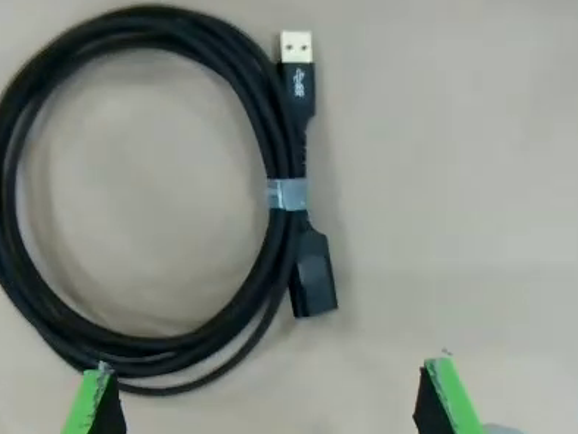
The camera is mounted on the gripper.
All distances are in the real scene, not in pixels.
Prompt: Compute the norm of the vector from the spot at (x=451, y=118) to the spot at (x=2, y=241).
Response: 19.5 centimeters

Prompt: From where this photo was taken, how far away is the coil at (x=3, y=184)?
Response: 20.7 centimeters

Prompt: Out of the spot at (x=217, y=69) and the spot at (x=59, y=396), which is closer in?
Response: The spot at (x=217, y=69)

Prompt: Measure the spot at (x=66, y=192) to the coil at (x=3, y=184), straight line.
Response: 2.9 centimeters

Prompt: Looking at this photo, what's the depth of the spot at (x=439, y=148)?
Response: 20.7 centimeters

Prompt: What's the spatial distance between the spot at (x=217, y=69) and the spot at (x=439, y=148)?
Response: 9.2 centimeters

Prompt: How long would a straight line from the spot at (x=392, y=364) to the spot at (x=59, y=396) be?
Response: 15.4 centimeters

